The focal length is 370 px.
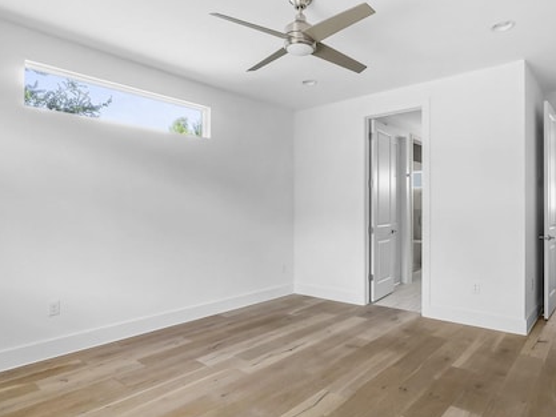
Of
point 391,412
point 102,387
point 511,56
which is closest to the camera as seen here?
point 391,412

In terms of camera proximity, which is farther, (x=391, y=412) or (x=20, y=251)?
(x=20, y=251)

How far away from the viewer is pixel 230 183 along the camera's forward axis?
15.5 feet

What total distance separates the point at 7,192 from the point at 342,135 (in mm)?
3632

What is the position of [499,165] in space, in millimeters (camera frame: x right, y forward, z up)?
(2269, 3603, 435)

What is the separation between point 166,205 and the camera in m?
4.11

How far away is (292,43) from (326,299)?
359 centimetres

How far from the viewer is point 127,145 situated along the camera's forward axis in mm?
3830

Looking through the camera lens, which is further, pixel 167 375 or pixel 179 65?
pixel 179 65

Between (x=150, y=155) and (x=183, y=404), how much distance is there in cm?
248

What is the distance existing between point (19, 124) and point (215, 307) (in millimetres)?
2626

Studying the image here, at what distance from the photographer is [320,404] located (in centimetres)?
234

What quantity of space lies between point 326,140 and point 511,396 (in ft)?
12.3

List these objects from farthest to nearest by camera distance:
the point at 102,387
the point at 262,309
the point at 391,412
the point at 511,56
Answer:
the point at 262,309 > the point at 511,56 > the point at 102,387 > the point at 391,412

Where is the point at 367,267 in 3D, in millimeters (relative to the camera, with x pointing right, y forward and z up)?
(1194, 4791, -778)

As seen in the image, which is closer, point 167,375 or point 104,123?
point 167,375

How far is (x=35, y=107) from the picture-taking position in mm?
3340

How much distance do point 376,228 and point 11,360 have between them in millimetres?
3997

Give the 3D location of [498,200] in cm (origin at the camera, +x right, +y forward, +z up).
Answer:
(226, 361, 8)

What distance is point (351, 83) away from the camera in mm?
4281

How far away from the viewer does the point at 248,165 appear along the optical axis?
195 inches

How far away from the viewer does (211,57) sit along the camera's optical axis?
3711 mm

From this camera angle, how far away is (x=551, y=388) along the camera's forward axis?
2371 mm
